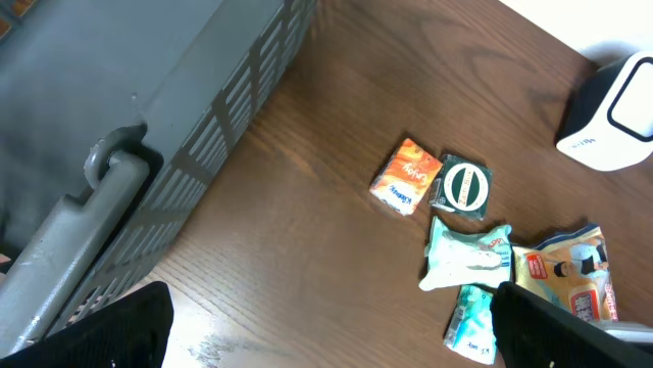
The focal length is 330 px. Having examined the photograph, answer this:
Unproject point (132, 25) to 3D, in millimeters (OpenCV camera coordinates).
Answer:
(-213, -172, 354)

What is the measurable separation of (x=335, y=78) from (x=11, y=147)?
1.116 feet

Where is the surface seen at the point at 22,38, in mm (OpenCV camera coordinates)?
(-309, -147, 332)

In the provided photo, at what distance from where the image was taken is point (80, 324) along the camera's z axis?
71 millimetres

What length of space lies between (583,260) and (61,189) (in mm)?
565

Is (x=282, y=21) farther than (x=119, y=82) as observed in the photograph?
No

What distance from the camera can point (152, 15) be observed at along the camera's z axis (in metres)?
0.36

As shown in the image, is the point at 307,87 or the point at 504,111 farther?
the point at 504,111

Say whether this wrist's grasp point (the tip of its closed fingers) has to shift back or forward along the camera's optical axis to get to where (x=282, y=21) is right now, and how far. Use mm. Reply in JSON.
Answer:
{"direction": "forward", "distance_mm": 103}

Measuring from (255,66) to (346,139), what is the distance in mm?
205

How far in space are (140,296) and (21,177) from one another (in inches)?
13.48

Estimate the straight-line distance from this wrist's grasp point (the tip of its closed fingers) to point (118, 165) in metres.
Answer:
0.07

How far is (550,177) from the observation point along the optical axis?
43.7 cm

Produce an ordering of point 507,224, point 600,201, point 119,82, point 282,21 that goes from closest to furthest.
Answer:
point 282,21, point 119,82, point 507,224, point 600,201

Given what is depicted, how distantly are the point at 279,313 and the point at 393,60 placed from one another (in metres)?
0.33

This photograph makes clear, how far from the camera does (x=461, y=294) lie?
385 millimetres

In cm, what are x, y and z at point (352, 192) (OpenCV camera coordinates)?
(2.7, 0.9, 38.9)

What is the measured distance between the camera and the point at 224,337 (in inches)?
13.64

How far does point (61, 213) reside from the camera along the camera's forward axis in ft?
0.30

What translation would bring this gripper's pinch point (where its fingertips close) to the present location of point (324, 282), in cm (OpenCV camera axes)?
(-0.4, 7.6, 27.6)

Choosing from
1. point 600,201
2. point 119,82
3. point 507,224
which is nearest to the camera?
point 119,82

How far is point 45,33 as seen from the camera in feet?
1.11

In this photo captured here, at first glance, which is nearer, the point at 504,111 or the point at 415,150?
the point at 415,150

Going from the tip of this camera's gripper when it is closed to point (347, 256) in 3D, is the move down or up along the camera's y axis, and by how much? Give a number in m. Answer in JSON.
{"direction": "down", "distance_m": 0.048}

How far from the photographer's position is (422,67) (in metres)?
0.42

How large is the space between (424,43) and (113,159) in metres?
0.42

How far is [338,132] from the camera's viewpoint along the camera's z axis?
1.296 feet
